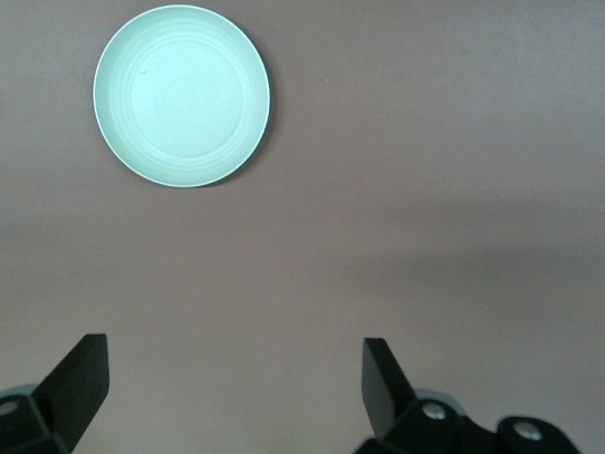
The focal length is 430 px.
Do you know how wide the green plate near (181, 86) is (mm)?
229 millimetres
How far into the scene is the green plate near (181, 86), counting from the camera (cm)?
56.6 centimetres
